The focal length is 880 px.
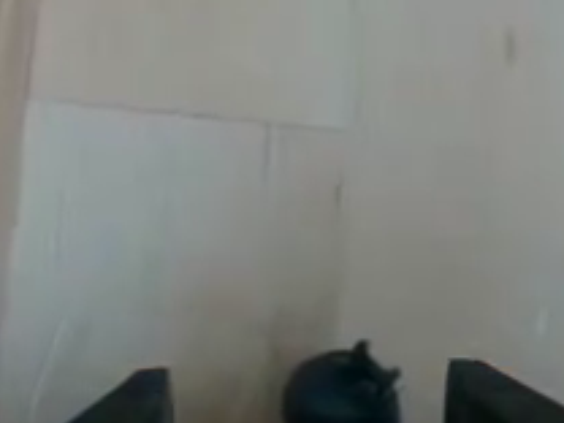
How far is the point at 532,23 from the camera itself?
13.6cm

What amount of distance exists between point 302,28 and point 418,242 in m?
0.035

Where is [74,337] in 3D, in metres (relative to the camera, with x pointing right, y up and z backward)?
(-0.028, -0.017, -0.115)

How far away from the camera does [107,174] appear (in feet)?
0.391

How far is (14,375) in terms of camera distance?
4.42 inches

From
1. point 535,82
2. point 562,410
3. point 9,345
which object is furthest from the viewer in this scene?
point 535,82

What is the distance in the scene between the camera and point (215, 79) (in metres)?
0.124

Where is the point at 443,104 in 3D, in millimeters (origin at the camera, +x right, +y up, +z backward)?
(23, 15, -131)

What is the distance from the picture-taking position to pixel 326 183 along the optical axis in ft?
0.411

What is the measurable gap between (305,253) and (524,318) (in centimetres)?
3.3

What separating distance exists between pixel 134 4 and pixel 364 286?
0.051 m

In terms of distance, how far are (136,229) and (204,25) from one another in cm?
3.1

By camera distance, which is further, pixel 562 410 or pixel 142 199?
pixel 142 199

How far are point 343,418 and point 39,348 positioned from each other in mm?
41

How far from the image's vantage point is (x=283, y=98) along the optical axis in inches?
4.95

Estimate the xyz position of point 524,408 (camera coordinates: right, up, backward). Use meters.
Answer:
(0.025, -0.020, -0.091)

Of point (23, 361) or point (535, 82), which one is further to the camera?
point (535, 82)

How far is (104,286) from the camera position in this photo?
0.117 meters

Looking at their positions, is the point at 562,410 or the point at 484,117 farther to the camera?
the point at 484,117

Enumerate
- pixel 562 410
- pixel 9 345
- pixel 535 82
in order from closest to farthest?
pixel 562 410, pixel 9 345, pixel 535 82

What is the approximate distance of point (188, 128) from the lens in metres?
0.122

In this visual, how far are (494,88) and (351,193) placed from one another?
0.091ft

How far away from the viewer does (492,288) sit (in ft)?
0.419
